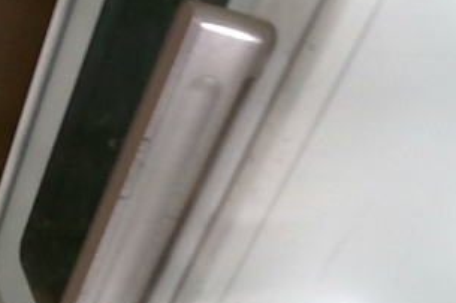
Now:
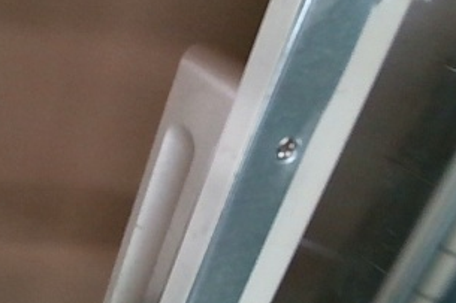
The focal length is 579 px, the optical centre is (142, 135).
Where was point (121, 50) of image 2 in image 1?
out of view
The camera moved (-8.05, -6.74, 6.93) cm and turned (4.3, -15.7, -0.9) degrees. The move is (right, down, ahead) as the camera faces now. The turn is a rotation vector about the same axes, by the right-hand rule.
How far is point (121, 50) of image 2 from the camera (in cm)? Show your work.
Match in image 1: out of view, so can't triangulate
Estimated depth: about 21.4 cm
